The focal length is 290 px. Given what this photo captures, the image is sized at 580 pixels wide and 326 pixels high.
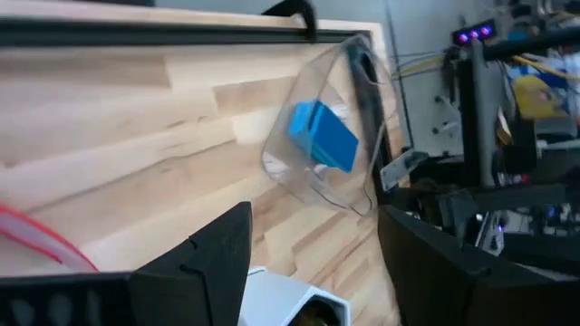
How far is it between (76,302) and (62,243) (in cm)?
29.3

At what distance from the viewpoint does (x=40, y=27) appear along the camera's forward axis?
0.252 metres

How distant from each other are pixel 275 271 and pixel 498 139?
81.1 centimetres

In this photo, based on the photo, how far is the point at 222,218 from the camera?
90 mm

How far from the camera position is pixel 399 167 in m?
0.704

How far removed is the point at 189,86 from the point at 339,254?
39.8 cm

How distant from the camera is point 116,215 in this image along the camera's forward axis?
0.982 ft

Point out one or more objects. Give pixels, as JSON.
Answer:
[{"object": "clear tub", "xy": [362, 172]}]

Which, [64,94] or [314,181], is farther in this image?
[314,181]

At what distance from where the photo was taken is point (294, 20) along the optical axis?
0.485 m

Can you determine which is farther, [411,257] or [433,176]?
[433,176]

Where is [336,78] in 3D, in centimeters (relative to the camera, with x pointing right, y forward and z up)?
(8.6, 57.6, 17.2)

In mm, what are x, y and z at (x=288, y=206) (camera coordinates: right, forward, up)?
(-6, 474, -65)

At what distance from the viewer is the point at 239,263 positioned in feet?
0.283

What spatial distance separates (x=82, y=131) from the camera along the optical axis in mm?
281

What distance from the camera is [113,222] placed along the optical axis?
0.975 feet

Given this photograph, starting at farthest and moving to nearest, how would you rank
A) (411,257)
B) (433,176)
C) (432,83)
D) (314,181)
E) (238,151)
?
(432,83), (433,176), (314,181), (238,151), (411,257)

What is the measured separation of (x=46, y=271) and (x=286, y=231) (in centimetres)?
29.7
